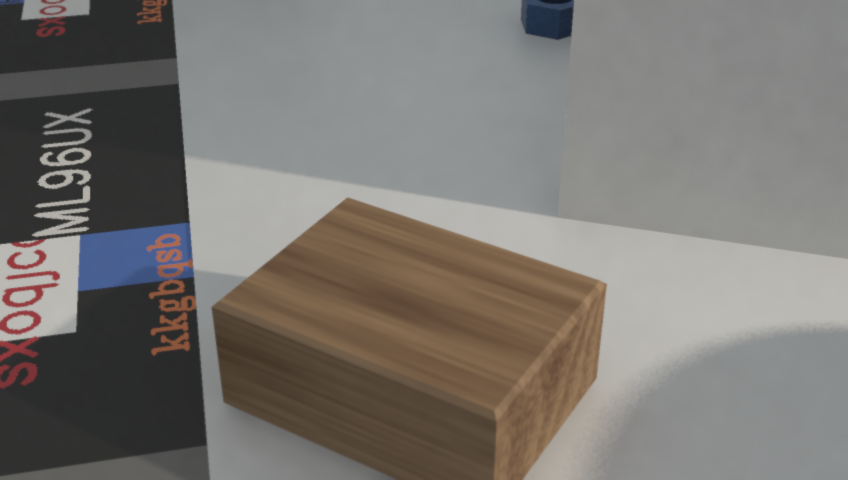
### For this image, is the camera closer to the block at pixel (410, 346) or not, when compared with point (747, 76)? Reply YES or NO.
YES

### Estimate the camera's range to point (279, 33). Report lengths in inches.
15in

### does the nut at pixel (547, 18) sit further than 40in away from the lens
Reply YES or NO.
NO

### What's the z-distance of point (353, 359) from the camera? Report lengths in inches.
8in

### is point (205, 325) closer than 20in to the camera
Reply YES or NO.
YES

